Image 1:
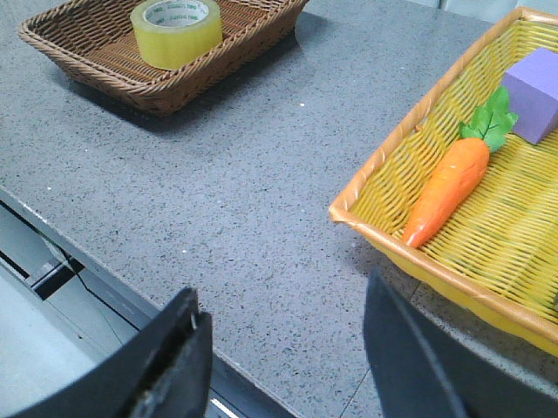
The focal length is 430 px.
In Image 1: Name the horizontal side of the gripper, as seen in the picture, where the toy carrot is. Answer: right
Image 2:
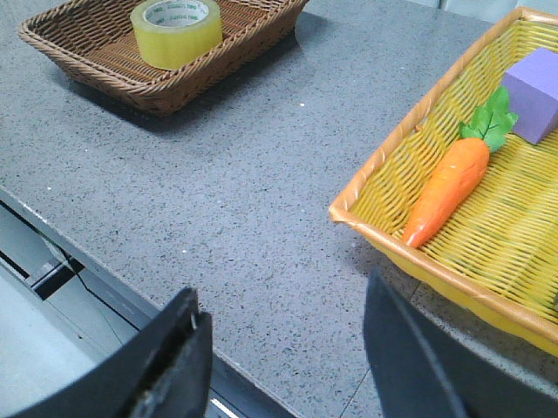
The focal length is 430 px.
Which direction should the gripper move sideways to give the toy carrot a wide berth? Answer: left
